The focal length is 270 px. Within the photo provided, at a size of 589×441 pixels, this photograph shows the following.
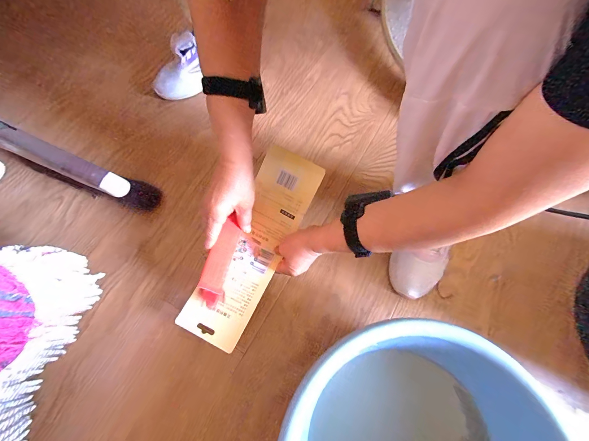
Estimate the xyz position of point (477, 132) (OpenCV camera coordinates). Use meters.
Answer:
(0.150, -0.072, 0.219)

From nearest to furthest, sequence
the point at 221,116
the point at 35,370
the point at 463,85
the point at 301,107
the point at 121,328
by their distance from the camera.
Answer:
the point at 463,85 → the point at 221,116 → the point at 35,370 → the point at 121,328 → the point at 301,107

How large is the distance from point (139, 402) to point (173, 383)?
5.6 centimetres

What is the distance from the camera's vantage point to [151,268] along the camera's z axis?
20.13 inches

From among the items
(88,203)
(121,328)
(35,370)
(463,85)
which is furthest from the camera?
(88,203)

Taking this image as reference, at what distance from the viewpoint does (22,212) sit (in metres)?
0.54

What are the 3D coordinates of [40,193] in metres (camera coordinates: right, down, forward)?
(-0.530, -0.057, 0.560)

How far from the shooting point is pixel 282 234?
485 millimetres

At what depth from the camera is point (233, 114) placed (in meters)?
0.34

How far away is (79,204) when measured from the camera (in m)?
0.56

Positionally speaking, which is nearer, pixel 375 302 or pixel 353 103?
pixel 375 302

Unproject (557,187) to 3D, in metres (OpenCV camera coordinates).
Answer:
(0.187, -0.023, 0.190)

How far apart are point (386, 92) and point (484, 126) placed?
1.777 ft

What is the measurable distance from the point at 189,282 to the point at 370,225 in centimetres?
35.4

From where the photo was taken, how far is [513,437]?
1.143 ft

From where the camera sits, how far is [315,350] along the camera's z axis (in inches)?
18.23

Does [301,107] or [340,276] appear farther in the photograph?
[301,107]

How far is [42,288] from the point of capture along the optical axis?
30.3 cm

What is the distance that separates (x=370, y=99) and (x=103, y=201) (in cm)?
65.7

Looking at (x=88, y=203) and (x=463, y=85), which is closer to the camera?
(x=463, y=85)

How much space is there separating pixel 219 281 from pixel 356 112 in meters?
0.52

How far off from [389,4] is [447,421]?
885mm

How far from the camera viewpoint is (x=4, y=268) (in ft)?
0.87
